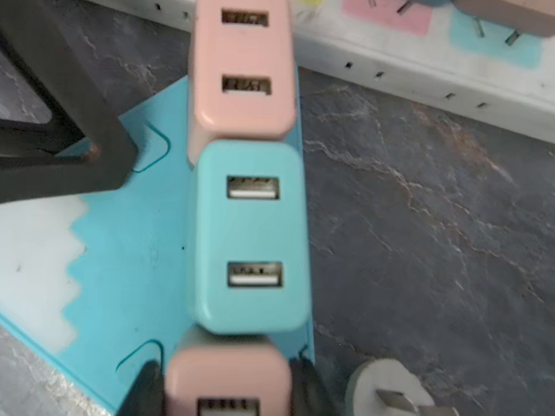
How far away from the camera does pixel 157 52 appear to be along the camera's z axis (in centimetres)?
17.5

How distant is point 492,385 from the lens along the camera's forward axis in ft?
0.605

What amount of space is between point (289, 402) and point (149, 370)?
0.031 m

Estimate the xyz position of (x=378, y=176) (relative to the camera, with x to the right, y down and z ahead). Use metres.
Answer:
(0.042, -0.014, 0.184)

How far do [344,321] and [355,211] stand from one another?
4.3cm

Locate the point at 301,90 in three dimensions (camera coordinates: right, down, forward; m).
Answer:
(0.010, -0.051, 0.183)

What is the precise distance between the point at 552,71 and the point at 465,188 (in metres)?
0.052

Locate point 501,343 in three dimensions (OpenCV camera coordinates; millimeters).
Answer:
(88, 49, 186)

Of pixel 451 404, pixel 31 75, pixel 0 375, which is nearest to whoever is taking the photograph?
pixel 31 75

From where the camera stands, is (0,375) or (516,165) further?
(516,165)

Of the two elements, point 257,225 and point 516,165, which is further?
point 516,165

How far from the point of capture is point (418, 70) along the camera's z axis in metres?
0.162

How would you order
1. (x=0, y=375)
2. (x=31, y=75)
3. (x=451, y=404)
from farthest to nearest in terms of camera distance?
1. (x=451, y=404)
2. (x=0, y=375)
3. (x=31, y=75)

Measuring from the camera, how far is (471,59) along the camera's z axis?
6.43 inches

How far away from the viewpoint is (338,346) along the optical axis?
17.7cm

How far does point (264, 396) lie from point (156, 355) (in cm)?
5.8

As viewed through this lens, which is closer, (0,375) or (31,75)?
(31,75)

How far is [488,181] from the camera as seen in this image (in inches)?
7.54

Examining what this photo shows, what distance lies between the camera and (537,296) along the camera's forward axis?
190 millimetres

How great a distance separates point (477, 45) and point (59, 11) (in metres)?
0.181

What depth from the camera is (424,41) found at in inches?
6.35

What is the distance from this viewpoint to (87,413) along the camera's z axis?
0.526 feet

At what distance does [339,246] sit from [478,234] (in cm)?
6.0
